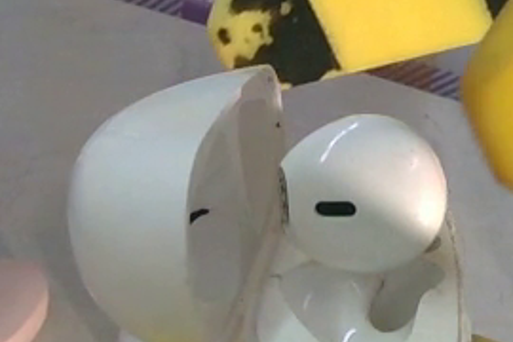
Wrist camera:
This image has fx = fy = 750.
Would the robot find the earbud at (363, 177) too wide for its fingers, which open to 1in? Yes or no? No.
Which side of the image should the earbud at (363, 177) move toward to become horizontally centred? left
